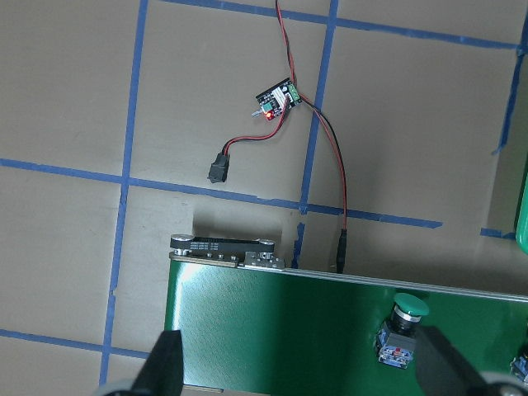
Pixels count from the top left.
(1) Do we move right or left to line up with the green button at (409, 304)?
A. left
B. right
Solution: B
(2) If the hand keeps moving straight where it points, how far until the fingertips are level with the green button at (409, 304)?
A. 485 mm
B. 941 mm
C. 250 mm
Solution: C
